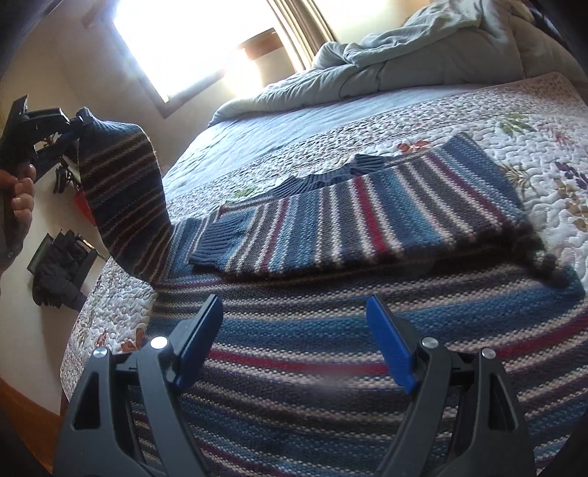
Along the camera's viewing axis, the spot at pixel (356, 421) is 112 mm out.
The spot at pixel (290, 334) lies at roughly 184 mm from the camera.
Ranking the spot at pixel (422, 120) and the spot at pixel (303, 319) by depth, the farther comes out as the spot at pixel (422, 120).
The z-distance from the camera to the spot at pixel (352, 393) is 125 mm.
